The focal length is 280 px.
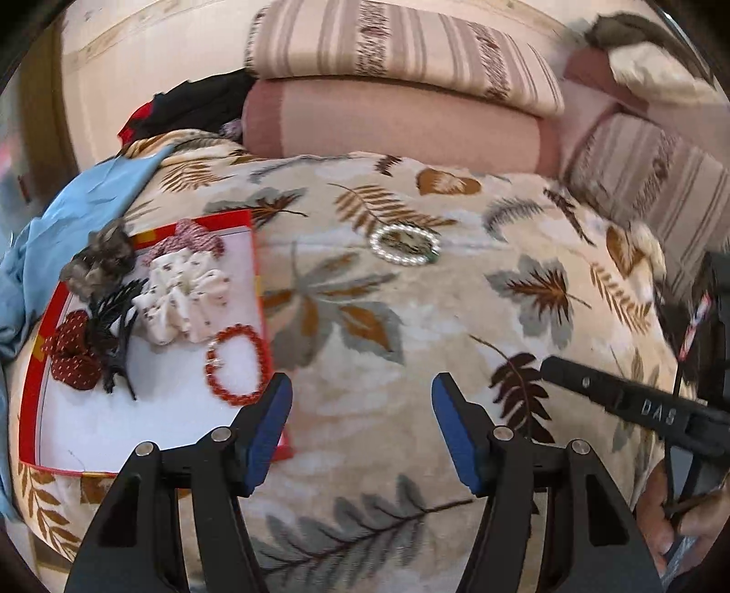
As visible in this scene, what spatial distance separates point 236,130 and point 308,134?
0.192 meters

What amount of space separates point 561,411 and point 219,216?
39.1cm

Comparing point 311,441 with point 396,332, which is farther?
point 396,332

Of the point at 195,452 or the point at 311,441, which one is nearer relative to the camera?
the point at 195,452

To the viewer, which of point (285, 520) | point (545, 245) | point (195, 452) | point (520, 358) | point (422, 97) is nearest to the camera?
point (195, 452)

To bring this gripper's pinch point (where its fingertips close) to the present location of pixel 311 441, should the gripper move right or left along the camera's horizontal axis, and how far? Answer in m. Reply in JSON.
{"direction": "left", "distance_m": 0.032}

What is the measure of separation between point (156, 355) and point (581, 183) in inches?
34.97

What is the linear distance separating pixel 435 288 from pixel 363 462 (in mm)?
179

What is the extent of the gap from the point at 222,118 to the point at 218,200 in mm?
364

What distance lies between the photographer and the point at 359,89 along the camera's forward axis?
45.6cm

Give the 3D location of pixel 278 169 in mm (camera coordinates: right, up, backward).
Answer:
(-151, 243, -440)

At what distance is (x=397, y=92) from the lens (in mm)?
462

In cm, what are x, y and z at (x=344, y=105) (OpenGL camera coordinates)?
(-3.9, 41.6, -47.5)

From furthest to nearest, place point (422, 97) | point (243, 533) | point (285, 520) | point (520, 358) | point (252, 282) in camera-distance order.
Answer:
1. point (422, 97)
2. point (252, 282)
3. point (520, 358)
4. point (285, 520)
5. point (243, 533)

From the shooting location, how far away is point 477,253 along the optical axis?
0.317m

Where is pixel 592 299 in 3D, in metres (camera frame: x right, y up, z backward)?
(0.300, 0.008, -0.277)

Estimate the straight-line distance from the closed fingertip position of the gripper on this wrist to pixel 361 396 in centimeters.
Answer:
6.4

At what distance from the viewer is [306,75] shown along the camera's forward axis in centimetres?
42.3

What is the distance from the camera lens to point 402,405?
185 mm

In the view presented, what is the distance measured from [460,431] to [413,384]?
0.118 m

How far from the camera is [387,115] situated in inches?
19.33

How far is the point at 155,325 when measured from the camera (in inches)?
6.61

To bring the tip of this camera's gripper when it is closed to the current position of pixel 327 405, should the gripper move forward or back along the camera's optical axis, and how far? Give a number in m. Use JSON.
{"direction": "forward", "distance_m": 0.050}

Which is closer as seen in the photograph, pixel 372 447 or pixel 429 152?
pixel 372 447

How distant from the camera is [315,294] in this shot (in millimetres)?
251

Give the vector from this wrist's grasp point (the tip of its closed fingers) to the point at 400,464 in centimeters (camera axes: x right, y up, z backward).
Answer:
(2.3, -6.5, -2.4)

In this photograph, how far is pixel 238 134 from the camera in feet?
1.722
